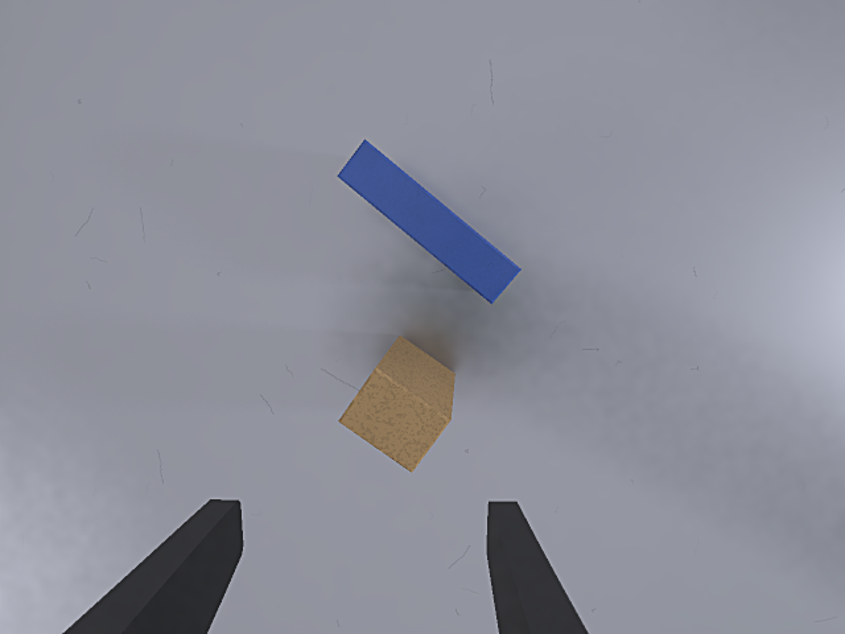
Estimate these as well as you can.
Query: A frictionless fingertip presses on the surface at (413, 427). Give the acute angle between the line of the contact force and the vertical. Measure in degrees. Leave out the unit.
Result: 0
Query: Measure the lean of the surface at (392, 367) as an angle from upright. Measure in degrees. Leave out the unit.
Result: 0
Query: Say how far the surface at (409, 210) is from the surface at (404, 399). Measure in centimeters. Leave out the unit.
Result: 6.4
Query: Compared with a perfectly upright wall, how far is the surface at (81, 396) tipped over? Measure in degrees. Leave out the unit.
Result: 90
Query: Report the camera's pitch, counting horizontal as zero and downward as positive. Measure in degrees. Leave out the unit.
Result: 81
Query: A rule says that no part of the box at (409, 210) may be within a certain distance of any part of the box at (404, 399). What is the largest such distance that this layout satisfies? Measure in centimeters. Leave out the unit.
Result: 3.8
